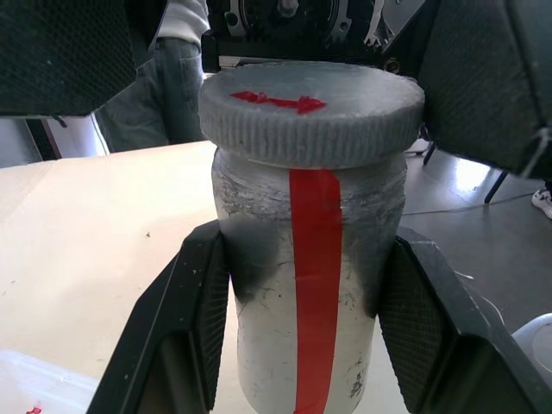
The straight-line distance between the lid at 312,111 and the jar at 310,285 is 36 mm.
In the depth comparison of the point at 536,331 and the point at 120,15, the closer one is the point at 120,15.
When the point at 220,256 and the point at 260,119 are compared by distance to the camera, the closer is the point at 260,119.
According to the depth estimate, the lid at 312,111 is 58 mm from the camera.
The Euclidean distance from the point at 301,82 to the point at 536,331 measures 374 mm.
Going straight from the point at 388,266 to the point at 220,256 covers 41 mm.
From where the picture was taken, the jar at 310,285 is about 73 mm away.
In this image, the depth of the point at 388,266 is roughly 82 mm.
